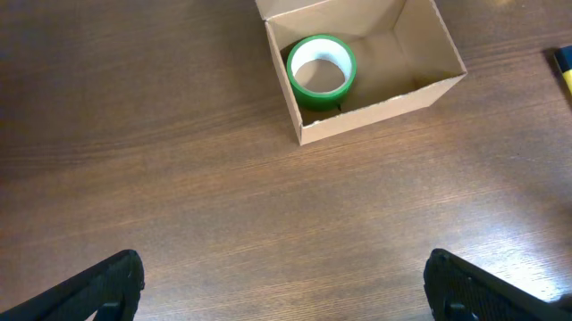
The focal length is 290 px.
Along the camera's viewing axis, the surface at <108, 177> is 16.6 inches out.
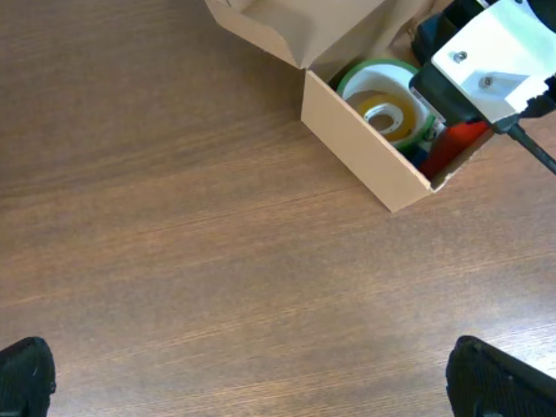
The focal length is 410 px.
Along the camera's viewing axis, the surface at <178, 172> is 16.5 inches out.
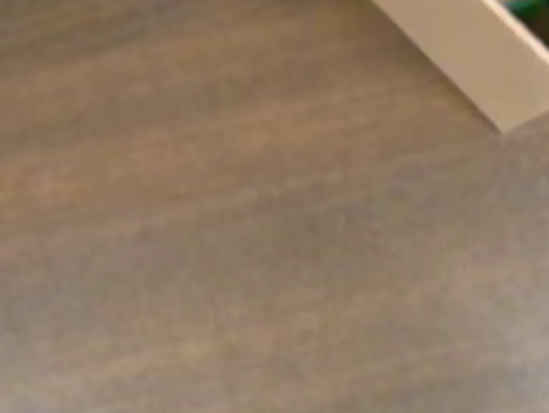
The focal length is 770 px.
Along the camera's viewing axis, the surface at <71, 197> is 16.0 inches out.
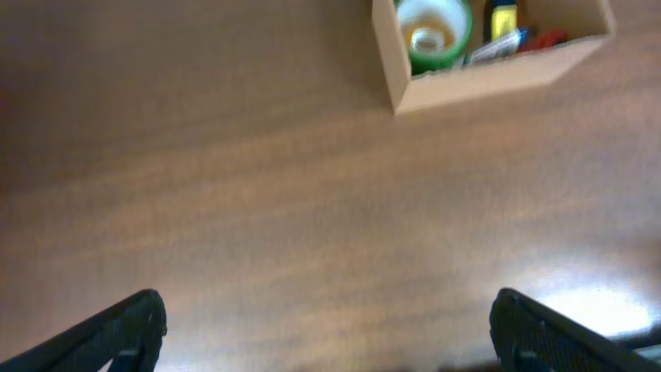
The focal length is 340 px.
Along the camera's viewing axis, the surface at <598, 300> is 14.3 inches out.
